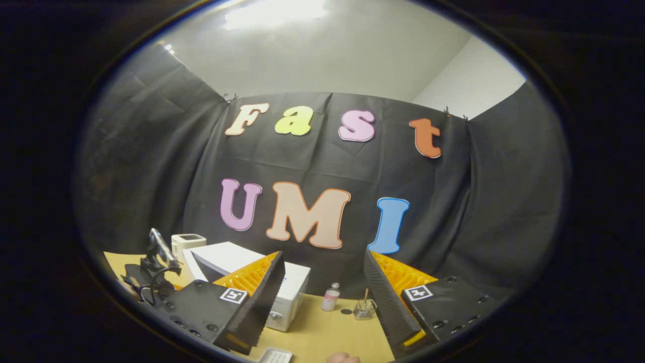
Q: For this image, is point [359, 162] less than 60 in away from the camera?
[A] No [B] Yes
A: B
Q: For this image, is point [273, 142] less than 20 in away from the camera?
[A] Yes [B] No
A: B
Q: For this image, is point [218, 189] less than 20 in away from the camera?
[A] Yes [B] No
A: B
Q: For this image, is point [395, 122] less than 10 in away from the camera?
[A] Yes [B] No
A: B
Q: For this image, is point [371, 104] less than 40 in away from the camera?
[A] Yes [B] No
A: A
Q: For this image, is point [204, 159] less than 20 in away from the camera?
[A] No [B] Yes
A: A
